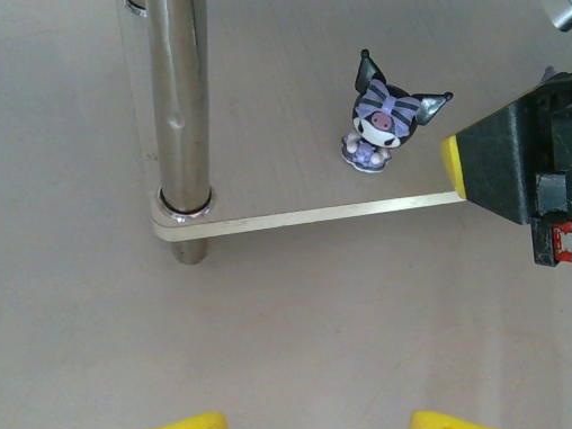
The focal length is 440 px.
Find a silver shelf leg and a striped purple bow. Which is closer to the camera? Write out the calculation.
Silver shelf leg: pixel (177, 21), depth ≈ 13.9 cm
Striped purple bow: pixel (402, 109), depth ≈ 23.1 cm
Compare the depths: 13.9 < 23.1
Answer: silver shelf leg
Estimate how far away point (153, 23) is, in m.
0.14
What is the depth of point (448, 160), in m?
0.23
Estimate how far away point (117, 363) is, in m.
0.26
